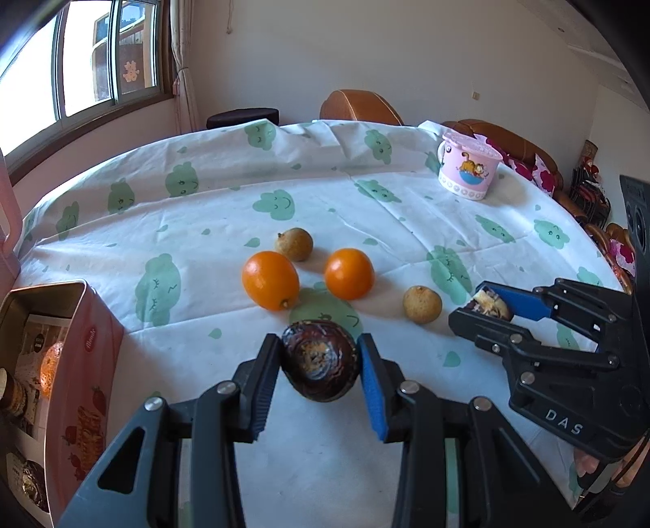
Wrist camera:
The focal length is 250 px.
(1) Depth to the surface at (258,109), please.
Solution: 1692 millimetres
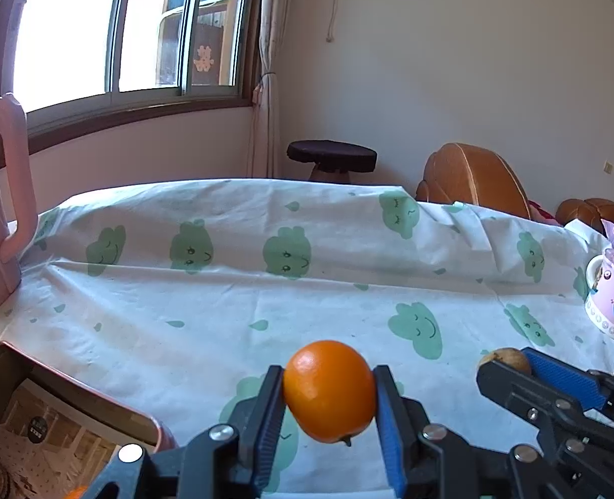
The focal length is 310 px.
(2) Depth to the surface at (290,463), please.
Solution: 125 millimetres
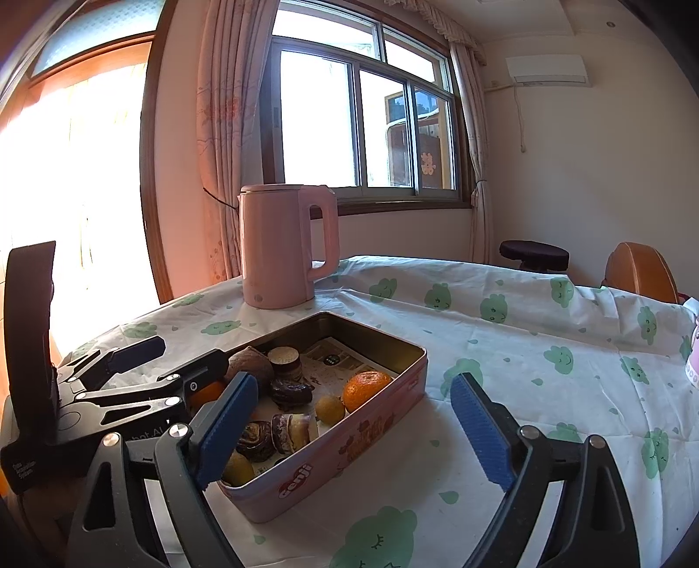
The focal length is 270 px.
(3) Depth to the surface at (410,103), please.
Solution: 1521 millimetres
